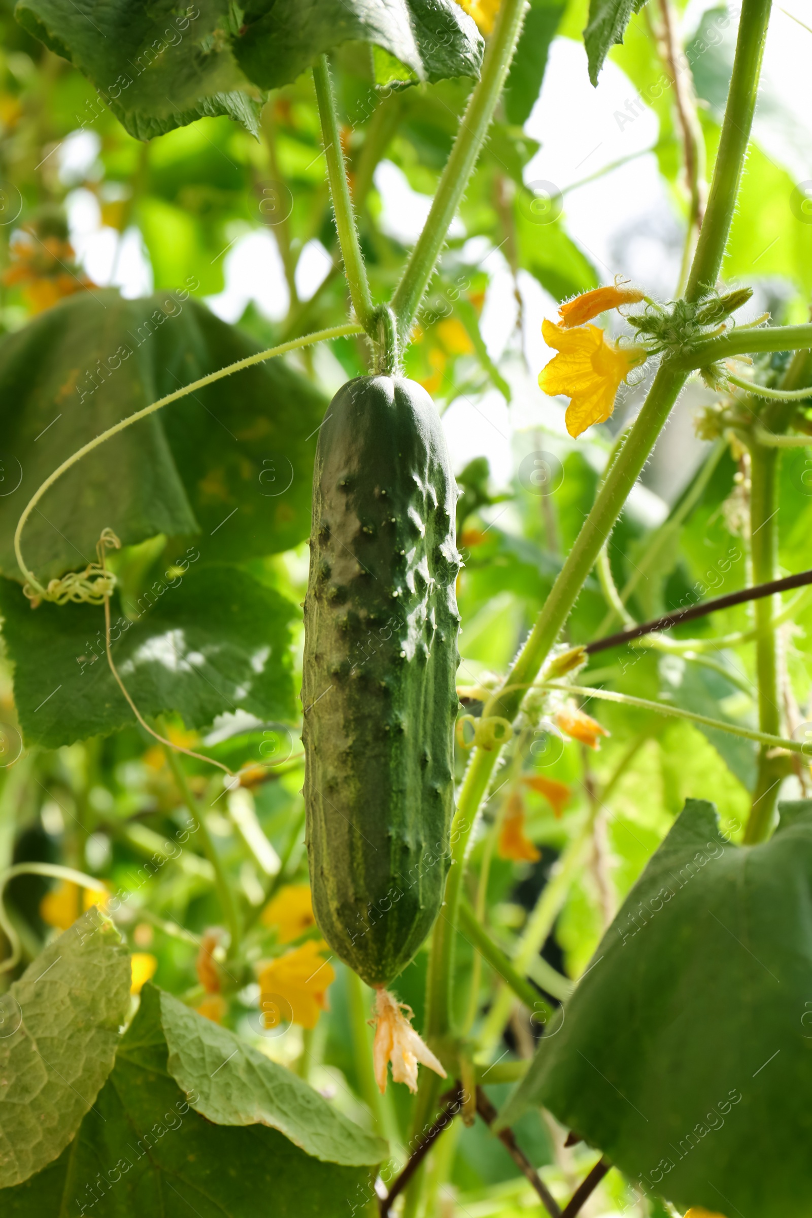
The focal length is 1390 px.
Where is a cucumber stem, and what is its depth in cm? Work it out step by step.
Pixel: (342, 196)
Opposite edges: (318, 58), (369, 333)
Size in the image = sqrt((369 - 318)**2 + (333 - 58)**2) = 280 px
Physical size ~ 5.8 cm
Depth = focal length * physical size / size in the image = 1390 * 5.8 / 280 = 28.8 cm
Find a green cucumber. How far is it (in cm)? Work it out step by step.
Pixel: (380, 674)
Opposite edges: (375, 985), (385, 376)
Size in the image = sqrt((385 - 375)**2 + (985 - 376)**2) = 609 px
Physical size ~ 11.4 cm
Depth = focal length * physical size / size in the image = 1390 * 11.4 / 609 = 26.0 cm
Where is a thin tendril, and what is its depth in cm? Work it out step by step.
Pixel: (68, 582)
Opposite edges: (22, 573), (353, 322)
Size in the image = sqrt((353 - 22)**2 + (573 - 322)**2) = 415 px
Physical size ~ 10.2 cm
Depth = focal length * physical size / size in the image = 1390 * 10.2 / 415 = 34.2 cm
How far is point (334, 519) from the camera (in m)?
0.27
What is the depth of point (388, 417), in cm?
26.6
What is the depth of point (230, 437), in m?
0.40
